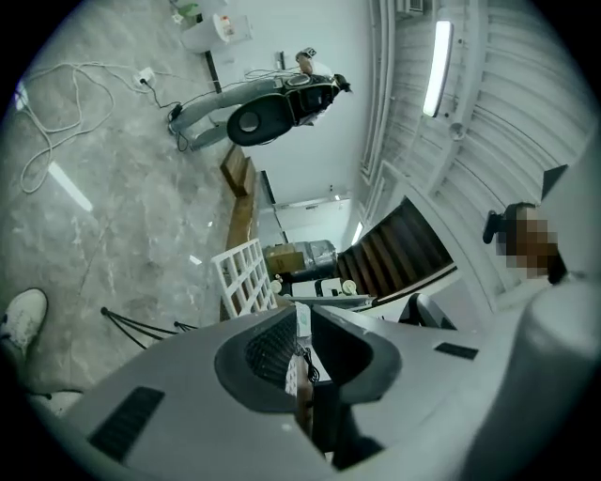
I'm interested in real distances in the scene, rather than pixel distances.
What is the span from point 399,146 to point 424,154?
597mm

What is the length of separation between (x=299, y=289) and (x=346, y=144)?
2.82 metres

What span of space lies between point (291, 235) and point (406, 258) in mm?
3184

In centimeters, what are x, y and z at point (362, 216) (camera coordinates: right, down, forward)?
(165.0, -58.4, 369.8)

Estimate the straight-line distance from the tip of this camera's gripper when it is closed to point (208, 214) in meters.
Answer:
1.47

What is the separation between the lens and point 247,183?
197.5 centimetres

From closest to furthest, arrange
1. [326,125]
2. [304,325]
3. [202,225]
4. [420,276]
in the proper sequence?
1. [304,325]
2. [202,225]
3. [420,276]
4. [326,125]

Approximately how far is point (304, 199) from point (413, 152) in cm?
251.3

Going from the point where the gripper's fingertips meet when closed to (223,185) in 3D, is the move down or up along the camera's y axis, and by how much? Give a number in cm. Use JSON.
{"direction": "up", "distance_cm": 71.4}

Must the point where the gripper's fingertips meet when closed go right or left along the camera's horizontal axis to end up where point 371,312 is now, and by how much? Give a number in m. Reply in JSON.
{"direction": "right", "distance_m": 0.633}

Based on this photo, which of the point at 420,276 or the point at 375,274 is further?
the point at 375,274

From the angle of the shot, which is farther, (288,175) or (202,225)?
(288,175)

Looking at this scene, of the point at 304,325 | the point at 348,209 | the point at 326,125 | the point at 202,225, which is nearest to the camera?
the point at 304,325

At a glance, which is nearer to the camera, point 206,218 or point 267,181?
point 206,218

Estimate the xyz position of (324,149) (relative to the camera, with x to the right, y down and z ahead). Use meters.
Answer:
(0.426, -1.733, 2.516)

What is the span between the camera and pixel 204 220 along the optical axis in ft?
3.72

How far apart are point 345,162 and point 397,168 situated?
111.4 cm

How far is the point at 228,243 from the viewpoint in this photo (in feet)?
4.81

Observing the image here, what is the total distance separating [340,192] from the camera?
11.443 ft

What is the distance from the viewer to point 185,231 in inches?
34.74

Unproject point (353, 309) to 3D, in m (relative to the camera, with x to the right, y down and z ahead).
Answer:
(0.452, 0.640, 1.145)

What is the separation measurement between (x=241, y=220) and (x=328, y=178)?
89.86 inches

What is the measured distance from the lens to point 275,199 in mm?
3330

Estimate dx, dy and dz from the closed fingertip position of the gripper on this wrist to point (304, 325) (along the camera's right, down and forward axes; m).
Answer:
(-0.002, 0.208, 0.273)

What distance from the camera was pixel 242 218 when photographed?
166.3 cm

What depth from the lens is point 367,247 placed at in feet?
9.01

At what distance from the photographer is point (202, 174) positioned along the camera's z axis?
115.8cm
